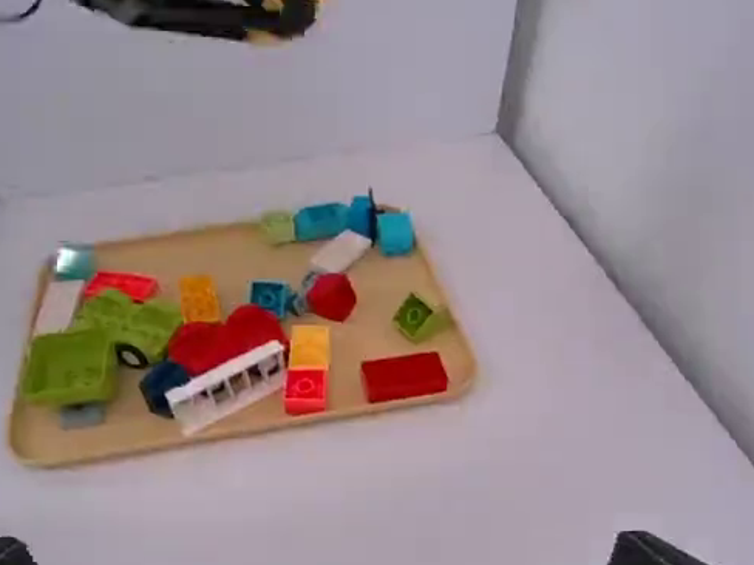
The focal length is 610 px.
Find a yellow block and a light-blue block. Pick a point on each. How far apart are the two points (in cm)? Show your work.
Yellow block: pixel (311, 338), depth ≈ 50.9 cm
Light-blue block: pixel (397, 240), depth ≈ 60.3 cm
Offset across the image ≈ 13.1 cm
Depth offset = 60.3 − 50.9 = 9.4 cm
Distance = √(offset across the image² + depth offset²) = √(13.1² + 9.4²) = 16.1 cm
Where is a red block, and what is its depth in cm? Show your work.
Position in the image: (417, 374)
Opposite edges: (364, 382), (443, 371)
Size in the image = √((443 − 364)² + (382 − 371)²) = 80 px
Actual size ≈ 6.4 cm
Depth = focal length × actual size ÷ size in the image = 610 × 6.4 ÷ 80 = 48.8 cm
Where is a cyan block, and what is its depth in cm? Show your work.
Position in the image: (319, 223)
Opposite edges: (296, 224), (346, 219)
Size in the image = √((346 − 296)² + (224 − 219)²) = 50 px
Actual size ≈ 5.3 cm
Depth = focal length × actual size ÷ size in the image = 610 × 5.3 ÷ 50 = 64.7 cm
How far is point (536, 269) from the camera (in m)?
0.60
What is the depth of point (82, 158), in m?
0.71
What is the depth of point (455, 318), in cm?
53.5
